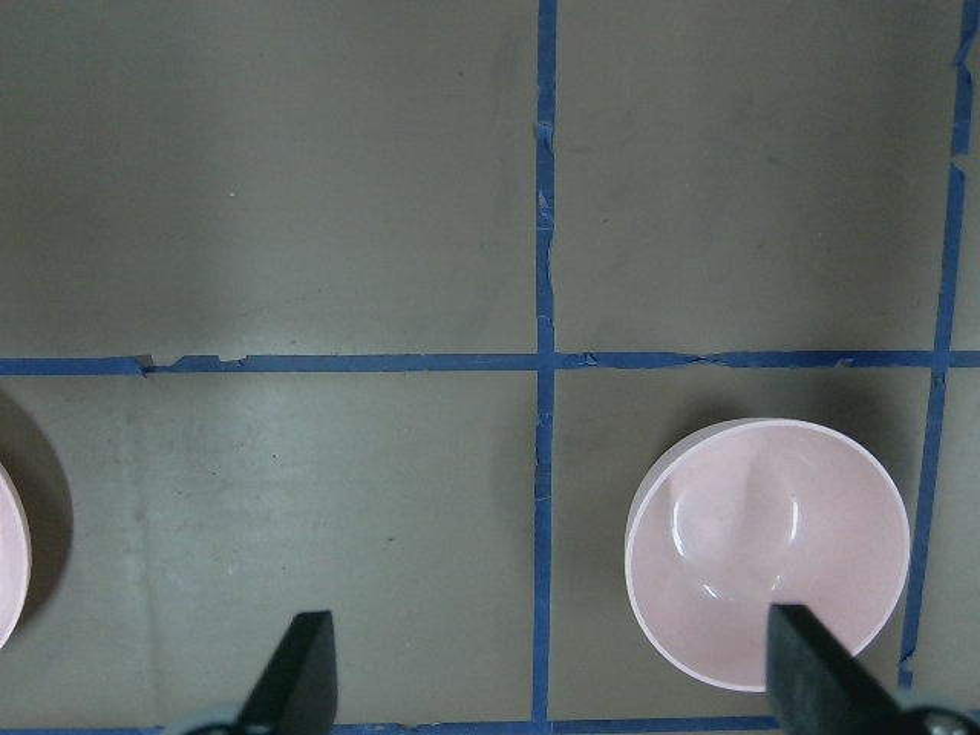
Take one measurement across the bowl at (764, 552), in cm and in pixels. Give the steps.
Real size ≈ 15.0 cm
Edges: (630, 601), (899, 493)
Size in the image = √((899 − 630)² + (601 − 493)²) = 290 px
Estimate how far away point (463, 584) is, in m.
0.435
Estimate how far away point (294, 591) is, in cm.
43.3
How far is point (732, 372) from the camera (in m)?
0.419
